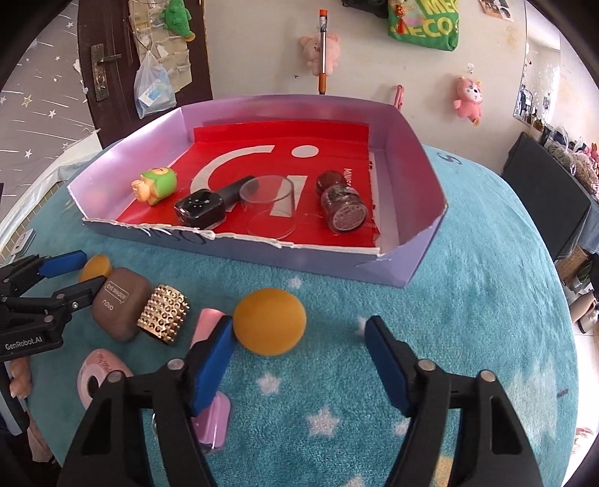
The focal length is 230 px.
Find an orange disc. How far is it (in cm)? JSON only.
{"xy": [269, 318], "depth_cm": 10.8}
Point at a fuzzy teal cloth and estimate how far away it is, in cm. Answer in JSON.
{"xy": [315, 420], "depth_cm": 9.2}
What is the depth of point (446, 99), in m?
0.76
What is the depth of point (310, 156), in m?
0.25
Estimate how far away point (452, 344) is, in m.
0.11
